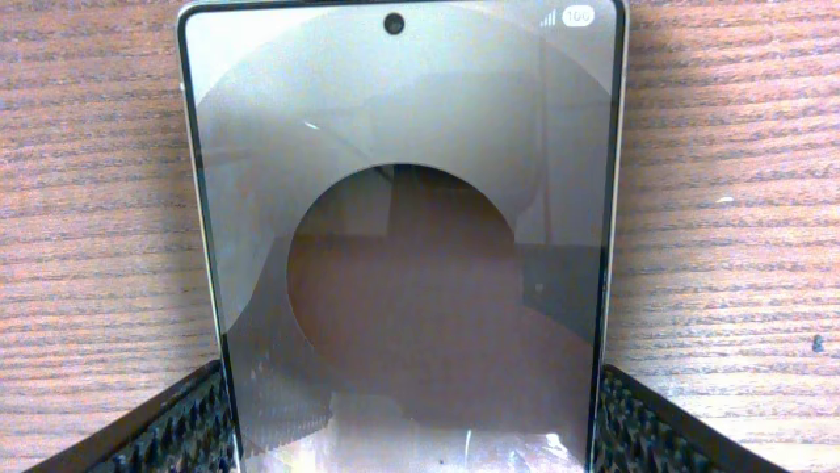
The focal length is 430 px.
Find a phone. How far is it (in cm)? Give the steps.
Pixel: (403, 124)
Edge pixels: (204, 238), (612, 234)
Apparent span = √((612 − 204)² + (238 − 234)²) = 408 px
Actual span ≈ 7.6 cm
Distance from the camera = focal length × actual span ÷ apparent span = 430 × 7.6 ÷ 408 = 8.0 cm
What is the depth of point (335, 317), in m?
0.08
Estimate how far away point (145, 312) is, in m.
0.09
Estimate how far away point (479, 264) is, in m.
0.08
